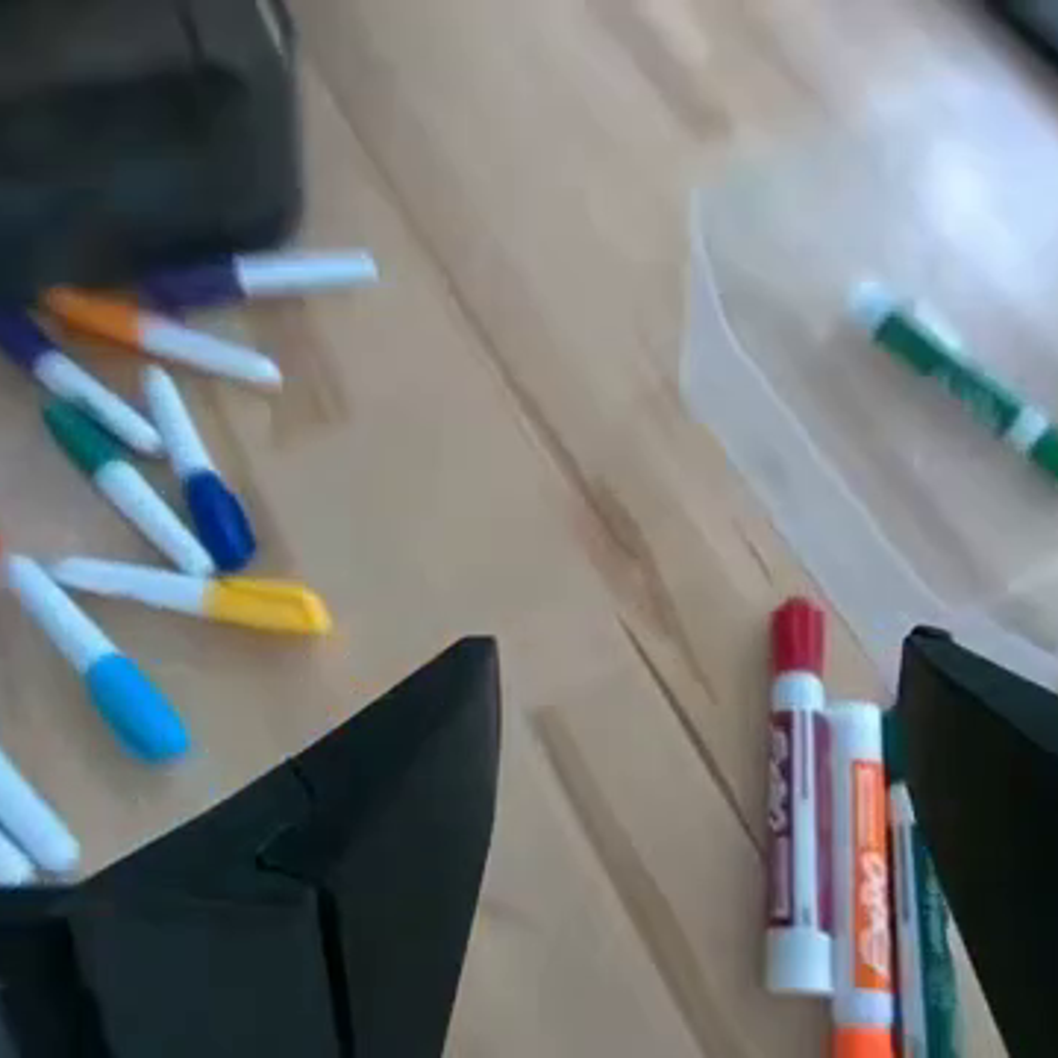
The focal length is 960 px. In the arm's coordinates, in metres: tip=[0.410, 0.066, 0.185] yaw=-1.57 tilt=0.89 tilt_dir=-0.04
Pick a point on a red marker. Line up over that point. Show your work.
Red marker: pixel (797, 941)
Going straight down, the gripper lands at: (623, 922)
Error right in the image ≈ 0.048 m
Error up in the image ≈ -0.006 m
Image right, in the arm's axes = (cos(yaw), sin(yaw)) = (cos(-1.57), sin(-1.57)) = (0.001, -1.000)
Image up, in the arm's axes = (-sin(yaw), cos(yaw)) = (1.000, 0.001)
Move = error right × image right + error up × image up = 0.048 × (0.001, -1.000) + (-0.006) × (1.000, 0.001) = (-0.006, -0.048) m
Goal = tip + move = (0.410, 0.066) + (-0.006, -0.048) = (0.404, 0.018) m
Length of the move = √((-0.006)² + (-0.048)²) = 0.048 m
Lined up already (within 0.02 m)? 0.048 ≥ 0.02, so no
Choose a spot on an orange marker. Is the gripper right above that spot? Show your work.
Orange marker: pixel (107, 318)
Going straight down, the gripper lands at: (623, 922)
Error right in the image ≈ -0.191 m
Error up in the image ≈ 0.196 m
Image right, in the arm's axes = (cos(yaw), sin(yaw)) = (cos(-1.57), sin(-1.57)) = (0.001, -1.000)
Image up, in the arm's axes = (-sin(yaw), cos(yaw)) = (1.000, 0.001)
Move = error right × image right + error up × image up = -0.191 × (0.001, -1.000) + 0.196 × (1.000, 0.001) = (0.196, 0.191) m
Goal = tip + move = (0.410, 0.066) + (0.196, 0.191) = (0.606, 0.257) m
Length of the move = √(0.196² + 0.191²) = 0.274 m
Lined up (within 0.02 m)? 0.274 ≥ 0.02, so no
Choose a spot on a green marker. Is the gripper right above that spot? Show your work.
Green marker: pixel (909, 339)
Going straight down, the gripper lands at: (623, 922)
Error right in the image ≈ 0.113 m
Error up in the image ≈ 0.218 m
Image right, in the arm's axes = (cos(yaw), sin(yaw)) = (cos(-1.57), sin(-1.57)) = (0.001, -1.000)
Image up, in the arm's axes = (-sin(yaw), cos(yaw)) = (1.000, 0.001)
Move = error right × image right + error up × image up = 0.113 × (0.001, -1.000) + 0.218 × (1.000, 0.001) = (0.218, -0.113) m
Goal = tip + move = (0.410, 0.066) + (0.218, -0.113) = (0.628, -0.047) m
Length of the move = √(0.218² + (-0.113)²) = 0.246 m
Lined up (within 0.02 m)? 0.246 ≥ 0.02, so no
